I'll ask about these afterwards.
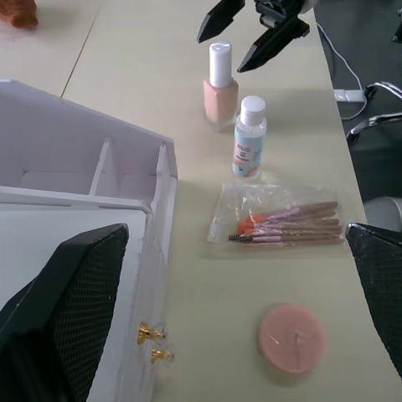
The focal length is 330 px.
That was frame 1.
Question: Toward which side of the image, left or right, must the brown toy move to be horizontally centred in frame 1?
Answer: right

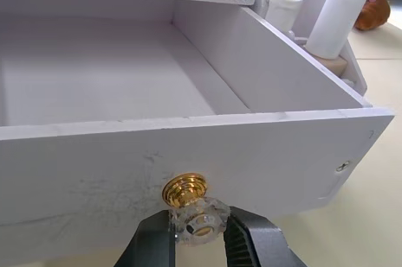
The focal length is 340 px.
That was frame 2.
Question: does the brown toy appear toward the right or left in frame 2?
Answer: right

